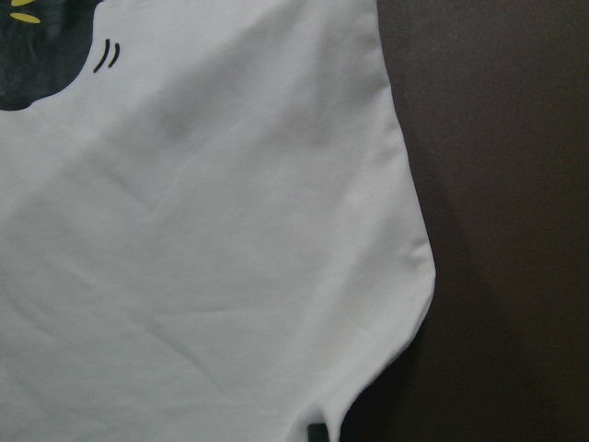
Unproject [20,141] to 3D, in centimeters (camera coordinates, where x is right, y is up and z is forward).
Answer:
(-16.3, 4.6, 25.2)

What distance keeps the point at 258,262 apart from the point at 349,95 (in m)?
0.099

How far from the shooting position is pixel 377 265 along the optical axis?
0.684 ft

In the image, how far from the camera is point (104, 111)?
0.242 meters

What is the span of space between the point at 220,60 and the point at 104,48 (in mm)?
72

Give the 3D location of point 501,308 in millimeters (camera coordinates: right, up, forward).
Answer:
(96, -42, 198)

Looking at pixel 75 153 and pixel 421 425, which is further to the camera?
pixel 75 153

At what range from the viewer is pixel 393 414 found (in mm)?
202

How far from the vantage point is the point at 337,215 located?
215 millimetres

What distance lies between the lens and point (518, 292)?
19.8 cm

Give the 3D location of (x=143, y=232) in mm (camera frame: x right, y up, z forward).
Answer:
(-82, -7, 229)

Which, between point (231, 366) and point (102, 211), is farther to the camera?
point (102, 211)

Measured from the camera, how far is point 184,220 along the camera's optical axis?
226mm

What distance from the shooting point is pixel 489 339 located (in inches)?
7.80

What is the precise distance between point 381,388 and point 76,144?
0.212 m

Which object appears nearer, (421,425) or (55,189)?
(421,425)

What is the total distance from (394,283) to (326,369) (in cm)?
5.3

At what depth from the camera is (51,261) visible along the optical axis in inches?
9.36

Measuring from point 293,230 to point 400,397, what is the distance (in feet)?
0.313

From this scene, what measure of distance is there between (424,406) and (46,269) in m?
0.212

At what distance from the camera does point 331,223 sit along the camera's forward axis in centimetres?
21.5
